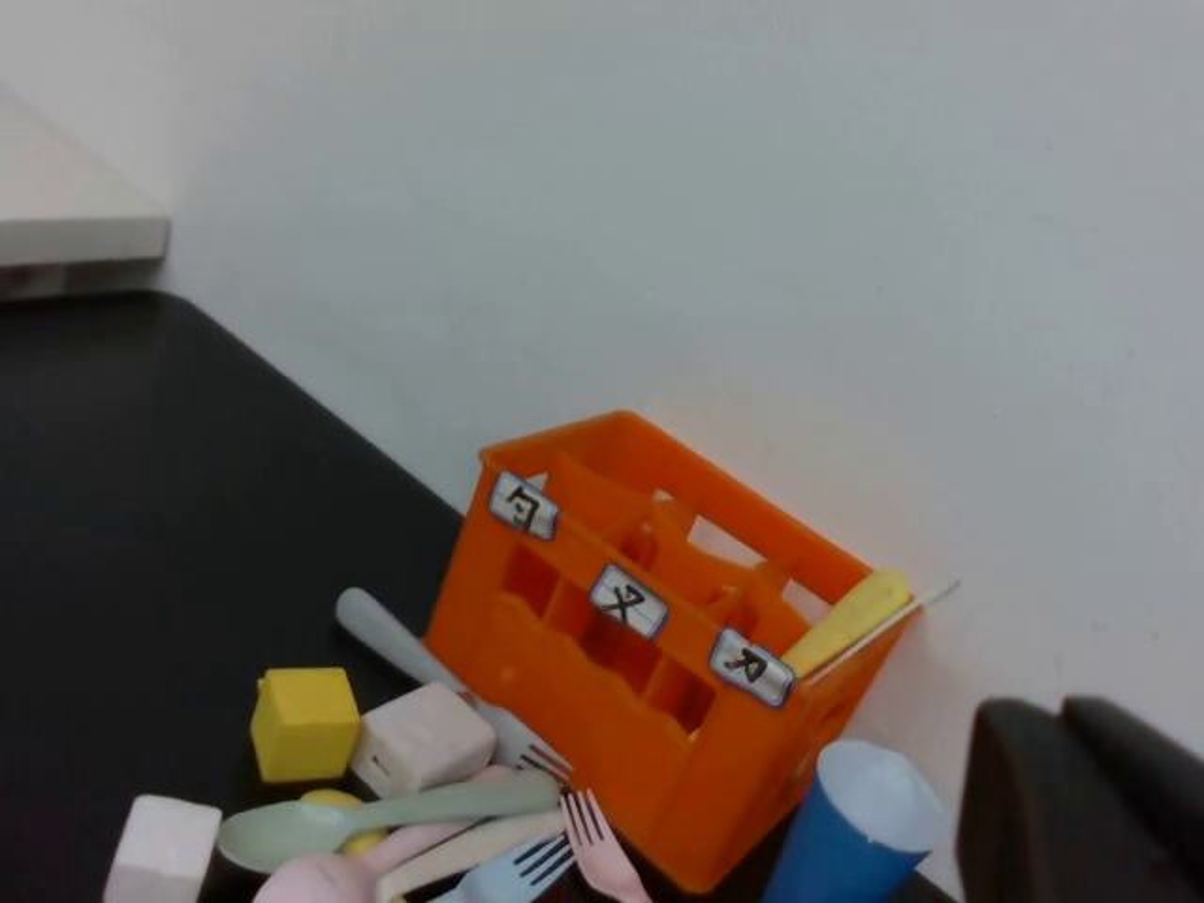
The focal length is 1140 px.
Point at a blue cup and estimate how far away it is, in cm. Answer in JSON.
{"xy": [871, 819], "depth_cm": 45.5}
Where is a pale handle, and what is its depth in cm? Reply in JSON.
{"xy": [365, 619], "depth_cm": 59.2}
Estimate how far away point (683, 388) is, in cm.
63.7
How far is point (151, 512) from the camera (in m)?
0.616
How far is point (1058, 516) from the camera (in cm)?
54.5
